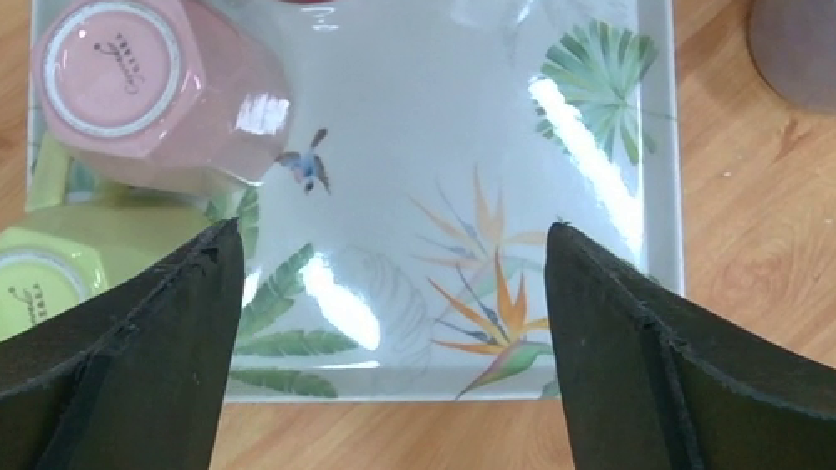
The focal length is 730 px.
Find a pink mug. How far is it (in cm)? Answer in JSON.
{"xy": [163, 91], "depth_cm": 24.3}
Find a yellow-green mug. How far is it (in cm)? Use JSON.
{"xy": [77, 246], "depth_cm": 24.3}
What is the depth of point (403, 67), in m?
0.36
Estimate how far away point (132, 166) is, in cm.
24.9
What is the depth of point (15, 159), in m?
0.36
